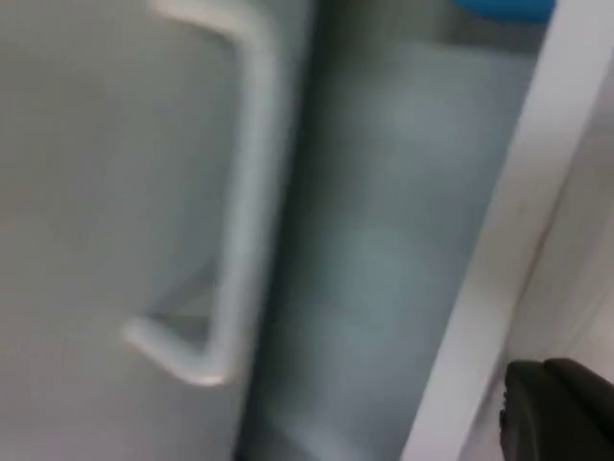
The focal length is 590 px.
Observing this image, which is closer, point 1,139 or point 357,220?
point 1,139

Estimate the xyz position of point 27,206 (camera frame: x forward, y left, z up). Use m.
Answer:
(0.101, 0.048, 0.006)

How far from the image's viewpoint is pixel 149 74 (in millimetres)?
108

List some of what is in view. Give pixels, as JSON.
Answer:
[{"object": "blue block", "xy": [508, 9]}]

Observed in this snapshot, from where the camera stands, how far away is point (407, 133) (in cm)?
19.2

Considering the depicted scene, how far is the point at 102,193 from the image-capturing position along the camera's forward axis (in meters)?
0.109

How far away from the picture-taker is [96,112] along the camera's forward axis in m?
0.103

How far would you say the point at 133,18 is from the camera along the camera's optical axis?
4.09 inches

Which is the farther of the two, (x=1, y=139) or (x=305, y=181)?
(x=305, y=181)

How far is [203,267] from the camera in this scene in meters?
0.130

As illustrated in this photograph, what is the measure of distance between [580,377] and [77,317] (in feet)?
0.307

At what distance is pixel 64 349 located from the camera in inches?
4.43

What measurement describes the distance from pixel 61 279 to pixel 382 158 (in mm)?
119

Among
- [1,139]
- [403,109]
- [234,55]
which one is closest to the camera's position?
[1,139]

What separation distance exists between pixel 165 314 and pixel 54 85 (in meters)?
0.052

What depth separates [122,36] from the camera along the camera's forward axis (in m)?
0.103

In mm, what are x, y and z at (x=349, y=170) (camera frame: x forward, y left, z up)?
(208, -14, 25)

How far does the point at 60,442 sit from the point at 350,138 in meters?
0.132
